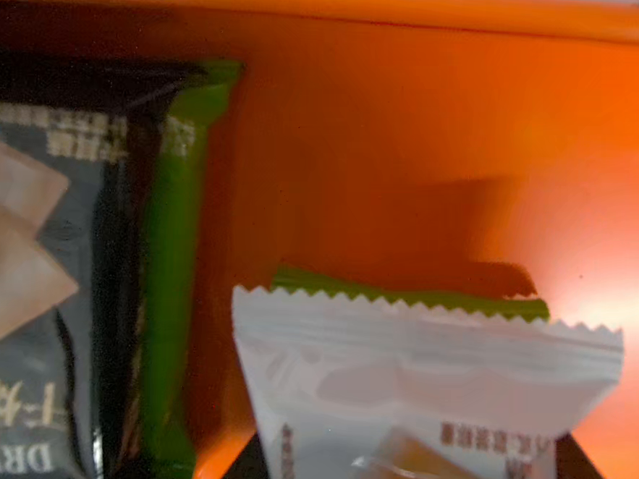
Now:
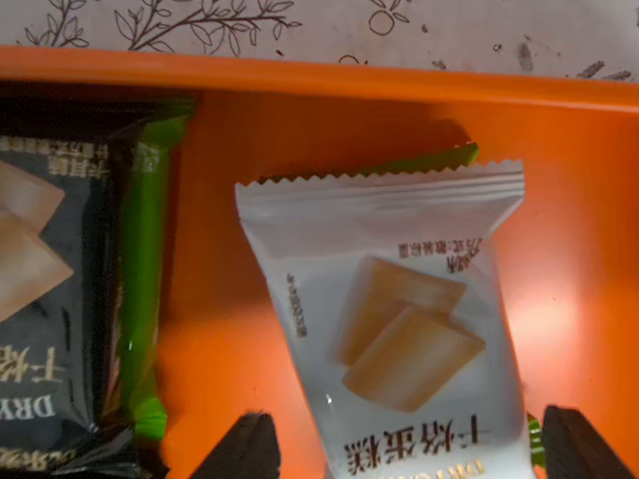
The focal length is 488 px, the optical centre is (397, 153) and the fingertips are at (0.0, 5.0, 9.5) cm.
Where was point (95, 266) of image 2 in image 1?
[108, 279]
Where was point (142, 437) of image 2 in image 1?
out of view
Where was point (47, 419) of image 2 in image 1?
[44, 475]
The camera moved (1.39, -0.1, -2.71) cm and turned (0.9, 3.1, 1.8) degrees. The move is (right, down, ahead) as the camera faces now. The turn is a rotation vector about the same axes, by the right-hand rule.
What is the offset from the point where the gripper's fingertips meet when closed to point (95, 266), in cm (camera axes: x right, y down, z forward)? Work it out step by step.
In image 1: (108, 279)
Lens distortion: small
Corrected for the turn = (108, 279) rotated by (-0.9, -3.1, -1.8) degrees = (74, 302)
Disparity in y = 302 − 266 = 36 px
Pixels from centre = 302 − 153 = 149 px
Depth = (focal length × move down − pixels from centre × move ahead) / disparity = (488 × (-0.1) − 149 × (-2.71)) / 36 = (-48.8 − (-403.79)) / 36 = 354.99 / 36 = 9.9 cm
Right of the camera ≈ -6.1 cm
Down from the camera ≈ 2.1 cm
Offset = (right, down, depth) − fingertips = (-6.1, 2.1, 9.9) − (0.0, 5.0, 9.5) = (-6.1, -2.9, 0.4) cm
Would the fingertips close on that exact spot? no
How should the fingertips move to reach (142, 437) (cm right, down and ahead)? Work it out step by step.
In image 1: out of view, so can't triangulate
Depth by eye ≈ 11.4 cm
Right of the camera ≈ -6.0 cm
Down from the camera ≈ 6.2 cm
Offset = (right, down, depth) − fingertips = (-6.0, 6.2, 11.4) − (0.0, 5.0, 9.5) = (-6.0, 1.2, 1.9) cm
Would the fingertips close on that exact spot? no
